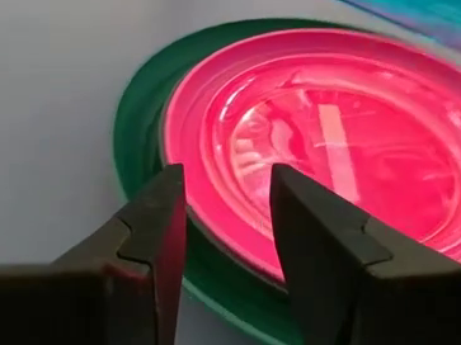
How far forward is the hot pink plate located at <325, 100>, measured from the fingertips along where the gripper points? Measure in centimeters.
That'd be 15.2 centimeters.
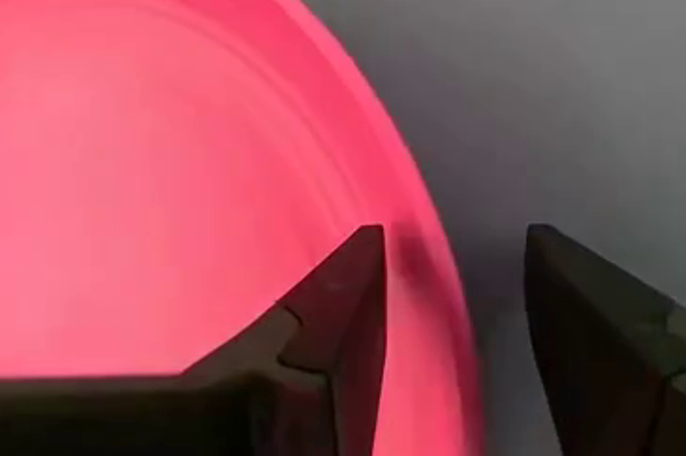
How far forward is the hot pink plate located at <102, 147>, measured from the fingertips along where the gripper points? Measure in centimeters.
That'd be 3.2 centimeters.
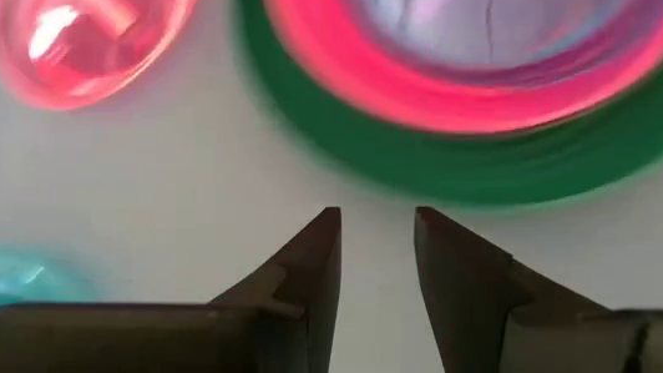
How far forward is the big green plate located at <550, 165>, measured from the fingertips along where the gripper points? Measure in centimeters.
That'd be 5.6 centimeters.
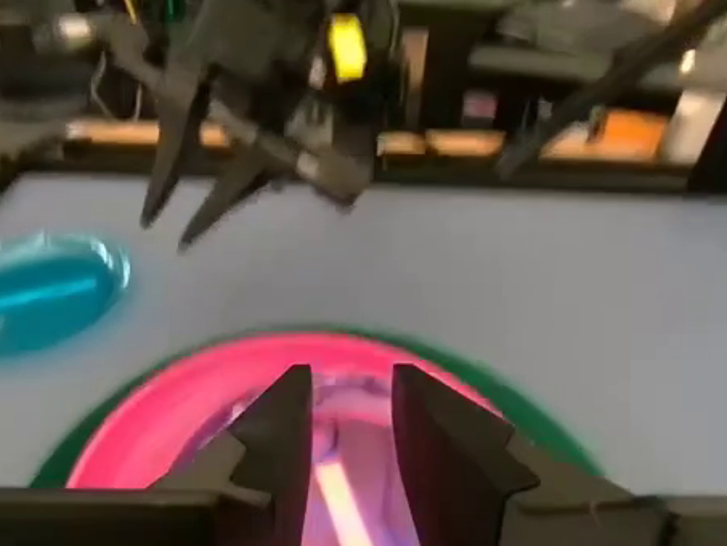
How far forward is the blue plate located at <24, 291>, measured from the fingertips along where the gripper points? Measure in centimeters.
That'd be 26.7 centimeters.
